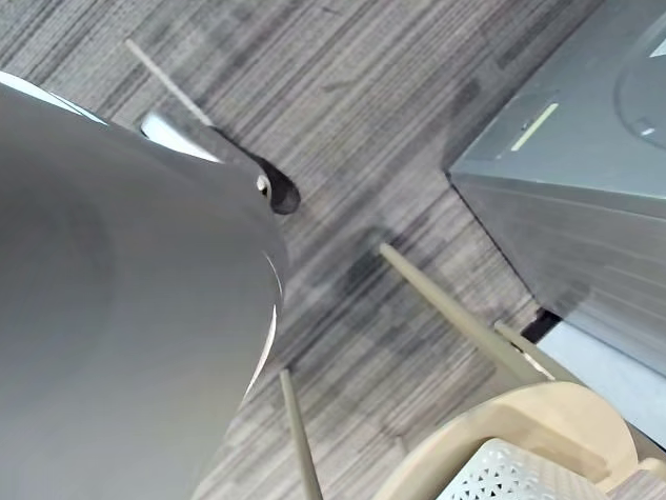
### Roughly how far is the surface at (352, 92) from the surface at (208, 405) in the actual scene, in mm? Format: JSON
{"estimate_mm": 617}

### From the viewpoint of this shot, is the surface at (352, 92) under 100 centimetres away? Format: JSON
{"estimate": true}

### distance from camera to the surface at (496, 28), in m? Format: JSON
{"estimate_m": 0.681}

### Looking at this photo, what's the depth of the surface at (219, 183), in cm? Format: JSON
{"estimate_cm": 21.0}

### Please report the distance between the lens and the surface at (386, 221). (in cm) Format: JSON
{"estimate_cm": 67.2}

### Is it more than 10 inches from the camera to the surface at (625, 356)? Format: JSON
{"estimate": true}

